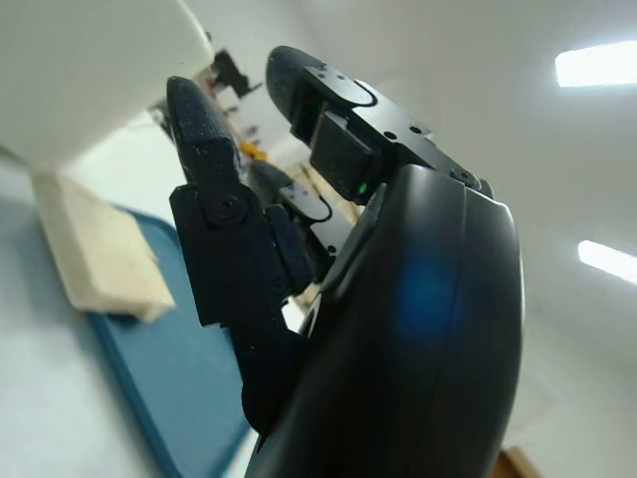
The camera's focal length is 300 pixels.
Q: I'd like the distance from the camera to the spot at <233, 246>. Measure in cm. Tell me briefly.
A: Maybe 7.3 cm.
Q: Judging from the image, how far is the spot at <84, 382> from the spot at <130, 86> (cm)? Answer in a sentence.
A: I'd say 18.5 cm.
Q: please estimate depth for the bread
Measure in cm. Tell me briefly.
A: About 18.4 cm.
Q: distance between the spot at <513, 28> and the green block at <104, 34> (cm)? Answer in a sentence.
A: There isn't a green block in this view.
